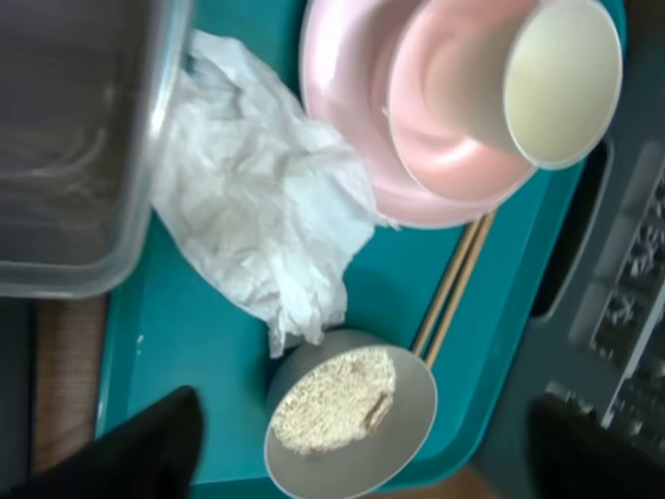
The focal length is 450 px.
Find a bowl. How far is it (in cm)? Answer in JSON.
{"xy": [340, 473], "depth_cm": 31.7}
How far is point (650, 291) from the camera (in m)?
0.298
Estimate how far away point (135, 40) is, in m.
0.208
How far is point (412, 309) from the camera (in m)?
0.334
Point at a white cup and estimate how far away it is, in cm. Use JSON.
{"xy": [524, 78], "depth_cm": 20.3}
